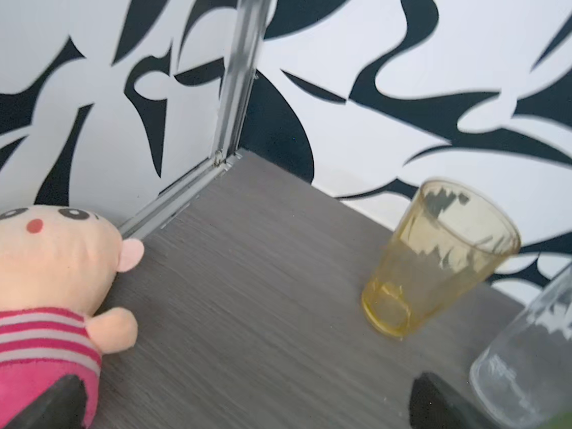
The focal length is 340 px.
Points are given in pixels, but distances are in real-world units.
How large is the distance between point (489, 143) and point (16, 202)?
1.723 feet

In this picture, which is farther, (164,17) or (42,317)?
(164,17)

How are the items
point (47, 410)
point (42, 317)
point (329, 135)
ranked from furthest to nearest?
point (329, 135)
point (42, 317)
point (47, 410)

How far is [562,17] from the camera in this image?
0.38 metres

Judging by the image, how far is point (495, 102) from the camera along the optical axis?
43.7cm

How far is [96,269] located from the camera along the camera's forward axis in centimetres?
23.9

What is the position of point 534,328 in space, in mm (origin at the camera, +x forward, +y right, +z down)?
(313, 200, 87)

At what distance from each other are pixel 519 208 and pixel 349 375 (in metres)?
0.33

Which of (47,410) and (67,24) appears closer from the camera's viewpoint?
(47,410)

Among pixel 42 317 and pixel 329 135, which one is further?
pixel 329 135

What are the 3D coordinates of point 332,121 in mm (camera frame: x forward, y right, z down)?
(517, 65, -131)

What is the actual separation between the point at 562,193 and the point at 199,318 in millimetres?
455

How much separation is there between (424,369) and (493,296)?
0.18 meters

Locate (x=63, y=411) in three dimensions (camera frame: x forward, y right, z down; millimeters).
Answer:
(81, -56, 46)

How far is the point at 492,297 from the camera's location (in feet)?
1.57

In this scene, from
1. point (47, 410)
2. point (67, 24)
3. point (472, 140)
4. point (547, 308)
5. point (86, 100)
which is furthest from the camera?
point (472, 140)

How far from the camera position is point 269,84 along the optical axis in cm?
52.3

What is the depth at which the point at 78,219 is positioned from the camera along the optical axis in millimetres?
247

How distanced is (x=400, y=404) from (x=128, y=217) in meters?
0.36

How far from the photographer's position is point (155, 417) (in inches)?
9.67

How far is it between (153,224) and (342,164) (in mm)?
303

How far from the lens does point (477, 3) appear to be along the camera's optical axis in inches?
15.59

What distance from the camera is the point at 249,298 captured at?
346 millimetres
